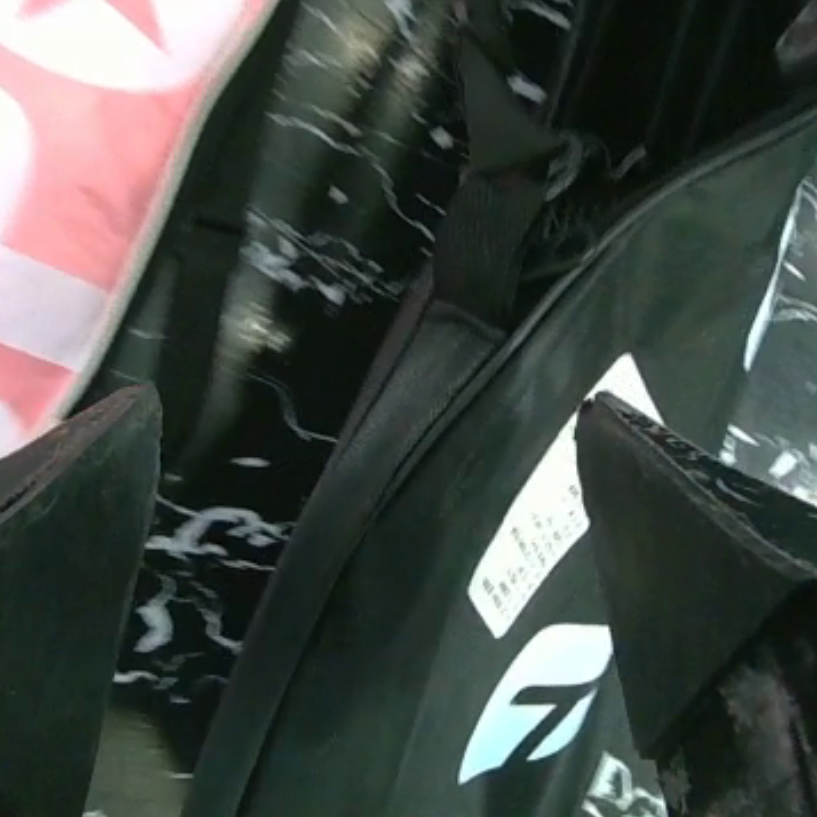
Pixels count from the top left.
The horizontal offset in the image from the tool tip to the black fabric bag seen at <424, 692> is one centimetre right.
